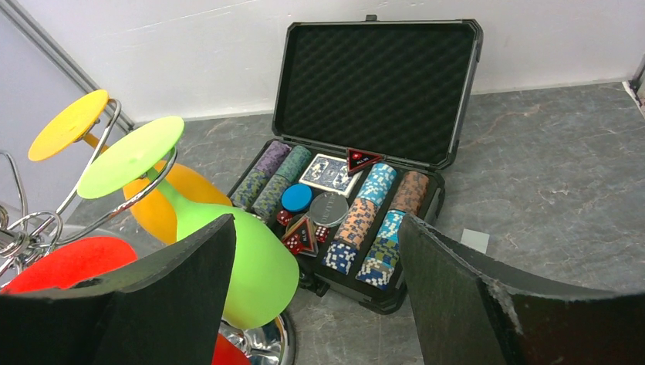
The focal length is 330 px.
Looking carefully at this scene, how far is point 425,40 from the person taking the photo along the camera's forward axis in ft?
1.627

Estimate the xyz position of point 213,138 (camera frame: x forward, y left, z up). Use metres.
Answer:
(0.785, 0.258, 0.104)

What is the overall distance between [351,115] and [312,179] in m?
0.132

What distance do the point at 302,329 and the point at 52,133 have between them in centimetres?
35.9

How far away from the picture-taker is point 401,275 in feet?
1.331

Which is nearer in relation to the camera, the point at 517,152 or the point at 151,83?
the point at 517,152

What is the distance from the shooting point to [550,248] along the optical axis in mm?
425

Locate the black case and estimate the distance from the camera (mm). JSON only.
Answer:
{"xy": [376, 81], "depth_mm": 542}

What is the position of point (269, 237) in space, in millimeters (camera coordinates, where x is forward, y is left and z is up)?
(278, 44, -46)

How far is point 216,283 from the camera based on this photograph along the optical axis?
4.68 inches

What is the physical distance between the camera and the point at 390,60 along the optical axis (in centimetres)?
52.7

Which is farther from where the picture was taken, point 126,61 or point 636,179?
point 126,61

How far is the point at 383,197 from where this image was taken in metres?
0.477

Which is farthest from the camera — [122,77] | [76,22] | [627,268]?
[122,77]

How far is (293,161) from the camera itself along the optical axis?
1.844ft

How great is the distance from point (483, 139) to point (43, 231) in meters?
0.580

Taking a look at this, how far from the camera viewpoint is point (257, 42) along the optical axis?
0.676 meters

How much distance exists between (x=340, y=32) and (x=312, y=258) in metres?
0.377
